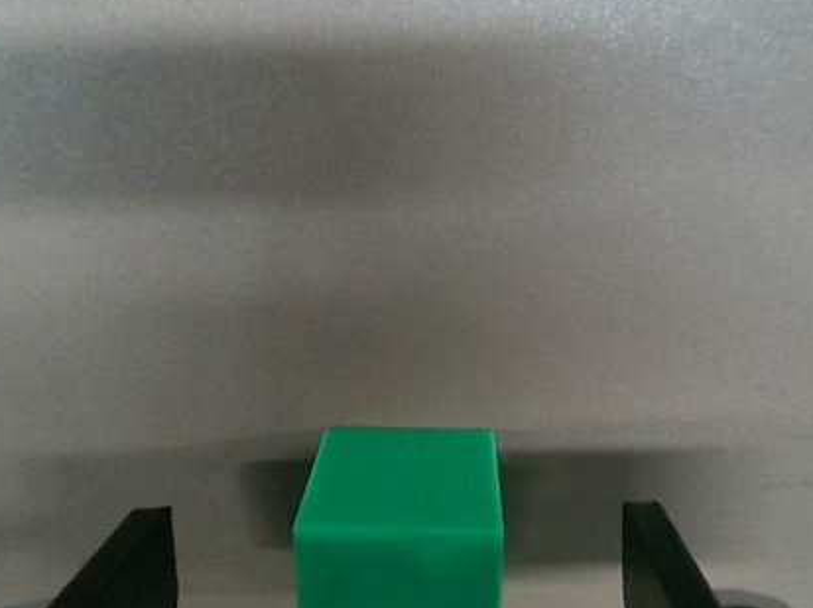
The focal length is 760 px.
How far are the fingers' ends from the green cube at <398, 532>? Estimated at 0.042 m.
